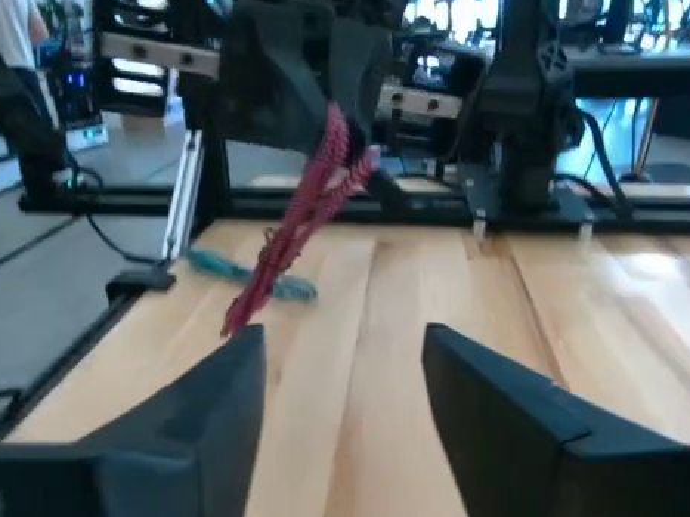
Operator: Guess how far pixel column 441, row 343 is from the lens. Reply in plain English.
Robot: Pixel column 441, row 343 sits 9.7 cm from the camera.
Operator: distance camera pixel column 652, row 321
Reply in plain English.
Robot: The z-distance from the camera to pixel column 652, row 321 is 38.2 cm.
Operator: I'd like the distance from the camera to pixel column 550, row 454. Reply in plain English.
Robot: Measured from the camera, pixel column 550, row 454 is 6.4 cm away.
Operator: Give me the range from the camera to pixel column 377, row 37. Reply in plain English.
Robot: The distance from the camera to pixel column 377, row 37 is 22.0 cm.
Operator: Need to know the nearer one: pixel column 442, row 93 or pixel column 467, row 278. Reply in plain English.
Robot: Between pixel column 442, row 93 and pixel column 467, row 278, the lens is nearest to pixel column 442, row 93.
